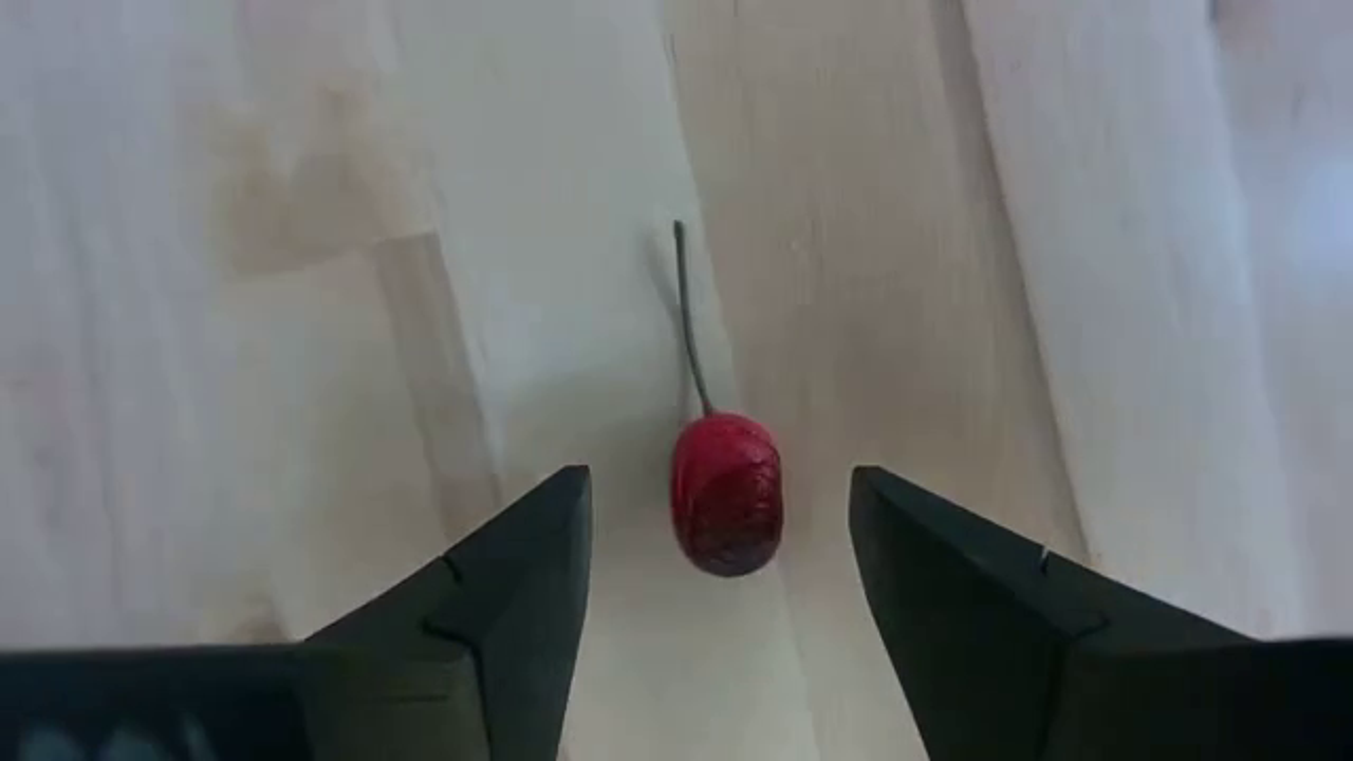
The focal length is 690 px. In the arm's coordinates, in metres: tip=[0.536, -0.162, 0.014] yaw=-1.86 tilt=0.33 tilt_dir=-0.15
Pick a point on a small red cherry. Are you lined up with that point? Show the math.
Small red cherry: pixel (726, 491)
Going straight down, the gripper lands at: (741, 492)
Offset right in the picture ≈ -0.002 m
Offset up in the picture ≈ 0.000 m
Picture right, in the arm's axes = (cos(yaw), sin(yaw)) = (cos(-1.86), sin(-1.86)) = (-0.285, -0.958)
Picture up, in the arm's axes = (-sin(yaw), cos(yaw)) = (0.958, -0.285)
Move = offset right · picture right + offset up · picture up = -0.002 · (-0.285, -0.958) + 0.000 · (0.958, -0.285) = (0.001, 0.002) m
New position = tip + move = (0.536, -0.162) + (0.001, 0.002) = (0.537, -0.160) m
Distance to move = √(0.001² + 0.002²) = 0.002 m
Lined up (within 0.02 m)? 0.002 < 0.02, so yes
